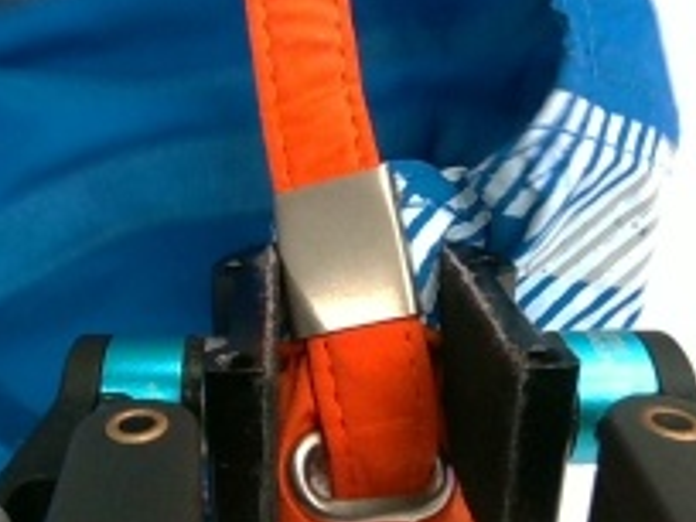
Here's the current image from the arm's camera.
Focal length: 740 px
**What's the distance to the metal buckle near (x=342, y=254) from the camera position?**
Estimated at 9.5 cm.

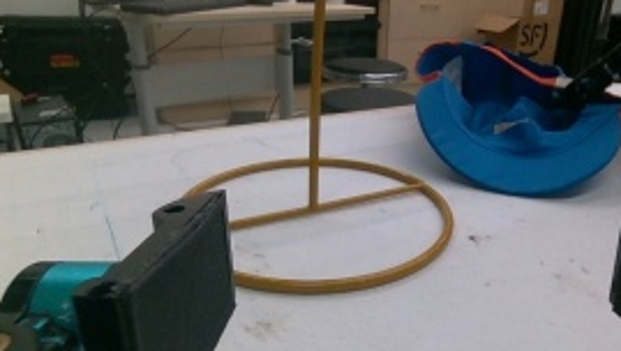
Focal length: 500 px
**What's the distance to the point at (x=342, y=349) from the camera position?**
Estimated at 19.0 cm.

